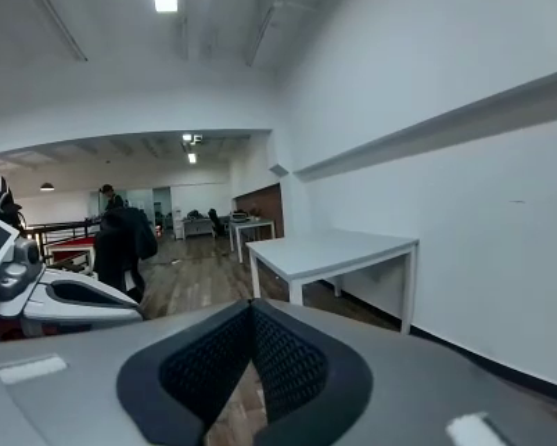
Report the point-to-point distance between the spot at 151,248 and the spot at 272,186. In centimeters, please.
276 centimetres
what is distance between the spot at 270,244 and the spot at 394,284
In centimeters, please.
107 centimetres
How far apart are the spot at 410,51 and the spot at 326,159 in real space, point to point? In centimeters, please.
122 centimetres
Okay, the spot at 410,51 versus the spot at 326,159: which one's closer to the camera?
The spot at 410,51
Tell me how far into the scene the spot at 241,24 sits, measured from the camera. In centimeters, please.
187 centimetres
